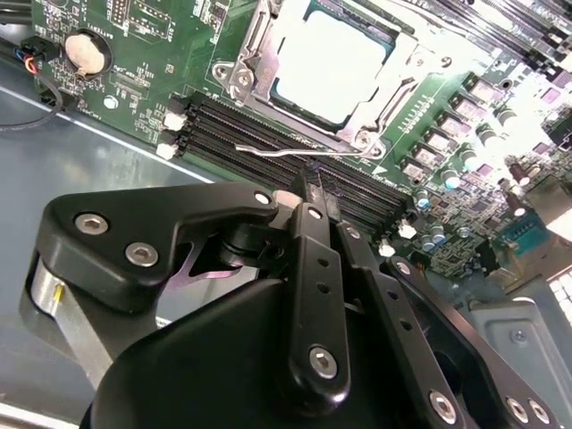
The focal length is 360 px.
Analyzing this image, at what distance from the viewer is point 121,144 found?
0.683 ft

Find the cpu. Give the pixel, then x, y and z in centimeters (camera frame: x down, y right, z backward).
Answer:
[332, 56], at (-7.2, 2.2, -16.2)

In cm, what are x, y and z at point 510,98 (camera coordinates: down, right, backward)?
(-5.6, 11.1, -17.1)

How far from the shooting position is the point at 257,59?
0.171m

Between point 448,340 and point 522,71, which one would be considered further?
point 522,71

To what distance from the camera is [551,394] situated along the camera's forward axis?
0.529 ft

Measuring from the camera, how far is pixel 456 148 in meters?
0.192

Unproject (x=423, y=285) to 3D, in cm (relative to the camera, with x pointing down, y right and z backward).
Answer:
(2.3, 4.5, -11.3)

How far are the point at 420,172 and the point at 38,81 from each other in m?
0.218

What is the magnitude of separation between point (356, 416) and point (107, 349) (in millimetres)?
46

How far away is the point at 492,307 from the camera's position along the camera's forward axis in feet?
0.670

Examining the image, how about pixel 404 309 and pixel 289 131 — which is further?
pixel 289 131

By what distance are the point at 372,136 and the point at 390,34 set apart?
5.0cm

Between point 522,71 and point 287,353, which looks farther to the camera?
point 522,71

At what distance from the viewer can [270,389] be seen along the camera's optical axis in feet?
0.202

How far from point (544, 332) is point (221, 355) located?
0.195 metres

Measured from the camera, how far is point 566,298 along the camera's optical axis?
0.186 meters

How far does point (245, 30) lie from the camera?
0.167 m
